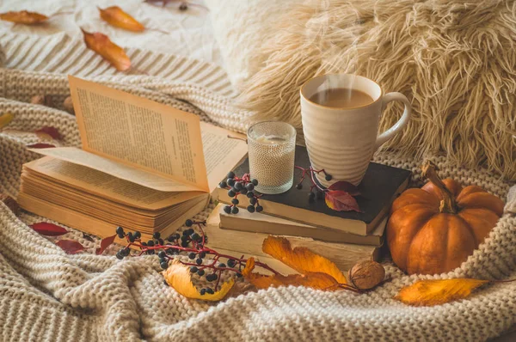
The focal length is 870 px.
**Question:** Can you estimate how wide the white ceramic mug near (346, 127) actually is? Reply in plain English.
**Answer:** Approximately 0.114 m.

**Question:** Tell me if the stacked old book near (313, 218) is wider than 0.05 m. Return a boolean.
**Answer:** True

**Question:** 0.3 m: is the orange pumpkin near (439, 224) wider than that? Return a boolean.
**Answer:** False

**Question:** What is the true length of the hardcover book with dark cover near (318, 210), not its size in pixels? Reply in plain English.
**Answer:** I'd guess 0.188 m.

